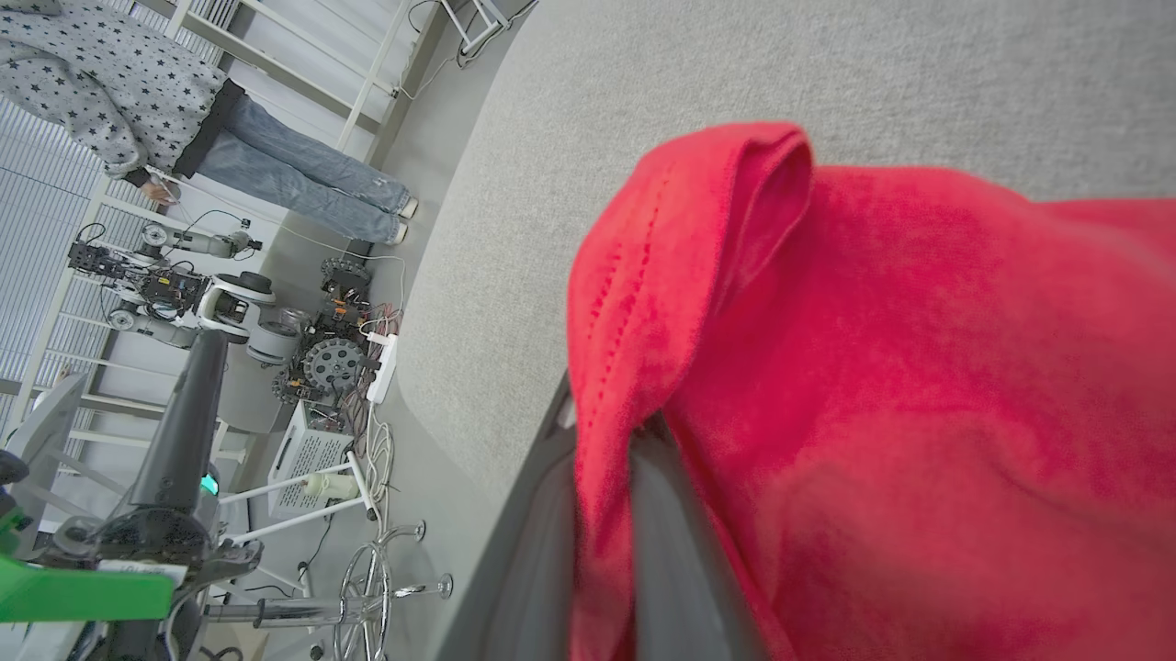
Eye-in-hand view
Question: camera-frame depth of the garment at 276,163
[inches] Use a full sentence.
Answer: Along the camera's viewing axis, the garment at 276,163 is 68.6 in out.

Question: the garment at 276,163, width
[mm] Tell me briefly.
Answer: Measured across, the garment at 276,163 comes to 292 mm.

